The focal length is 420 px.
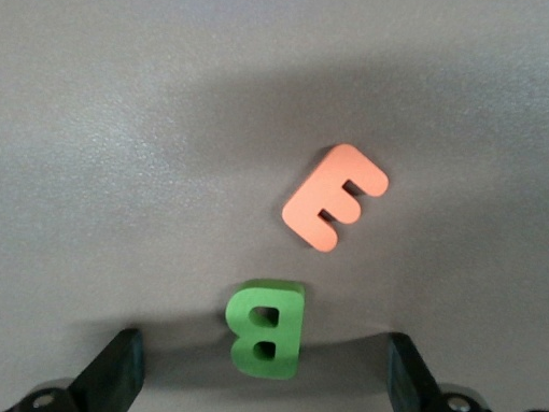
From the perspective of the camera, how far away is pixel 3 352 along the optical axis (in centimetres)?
15.5

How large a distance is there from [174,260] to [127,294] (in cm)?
2.1

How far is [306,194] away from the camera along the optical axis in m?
0.134

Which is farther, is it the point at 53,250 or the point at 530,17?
the point at 53,250

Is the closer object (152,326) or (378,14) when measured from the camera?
(378,14)

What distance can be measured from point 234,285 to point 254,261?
0.011 metres

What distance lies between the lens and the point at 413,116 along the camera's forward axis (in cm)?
13.4

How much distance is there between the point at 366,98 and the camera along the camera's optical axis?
134mm

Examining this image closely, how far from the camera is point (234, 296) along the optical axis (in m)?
0.140

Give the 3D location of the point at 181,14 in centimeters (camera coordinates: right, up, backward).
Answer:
(-3.0, 6.1, -13.3)

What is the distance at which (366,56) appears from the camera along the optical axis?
0.132m

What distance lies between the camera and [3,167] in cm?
14.4

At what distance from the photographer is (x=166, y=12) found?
5.24 inches

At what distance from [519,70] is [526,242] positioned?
0.189 feet

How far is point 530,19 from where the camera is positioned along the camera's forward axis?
0.127 m

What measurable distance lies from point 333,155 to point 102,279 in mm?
90

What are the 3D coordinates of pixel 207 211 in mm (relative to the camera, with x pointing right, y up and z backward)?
(-23, -2, -143)

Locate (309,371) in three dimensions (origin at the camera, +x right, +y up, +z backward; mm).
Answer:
(13, -59, -150)

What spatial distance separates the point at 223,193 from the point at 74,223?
53mm

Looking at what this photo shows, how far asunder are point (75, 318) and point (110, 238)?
0.033 metres
